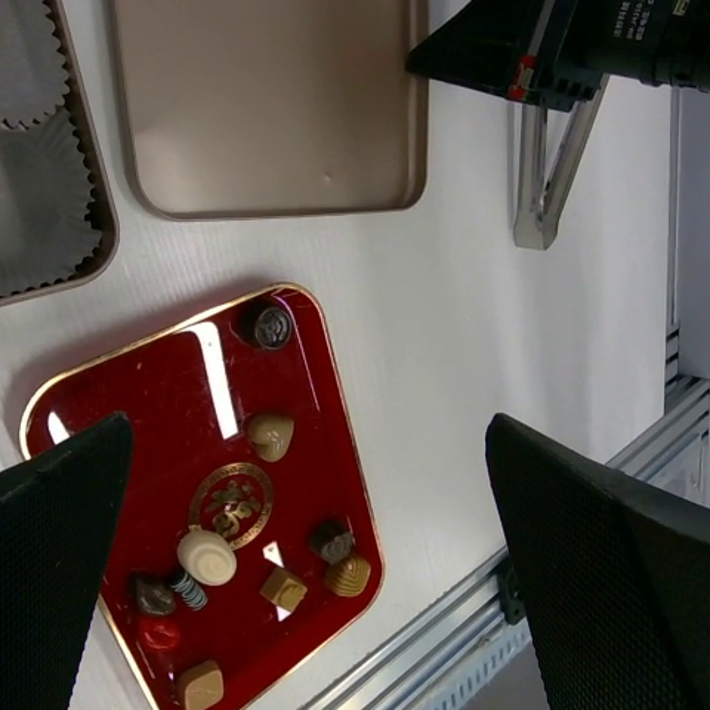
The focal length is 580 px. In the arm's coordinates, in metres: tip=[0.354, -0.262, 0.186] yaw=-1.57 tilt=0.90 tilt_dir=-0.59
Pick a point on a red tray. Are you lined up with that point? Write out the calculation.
Red tray: at (190, 383)
Spot straight below the gripper: (124, 352)
Offset right in the picture ≈ 0.039 m
Offset up in the picture ≈ -0.023 m
Picture right, in the arm's axes = (cos(yaw), sin(yaw)) = (cos(-1.57), sin(-1.57)) = (0.001, -1.000)
Picture up, in the arm's axes = (-sin(yaw), cos(yaw)) = (1.000, 0.001)
Move = offset right · picture right + offset up · picture up = 0.039 · (0.001, -1.000) + (-0.023) · (1.000, 0.001) = (-0.023, -0.039) m
Goal = tip + move = (0.354, -0.262) + (-0.023, -0.039) = (0.331, -0.301) m
Length of the move = √((-0.023)² + (-0.039)²) = 0.045 m
Lined up (within 0.02 m)? 0.045 ≥ 0.02, so no
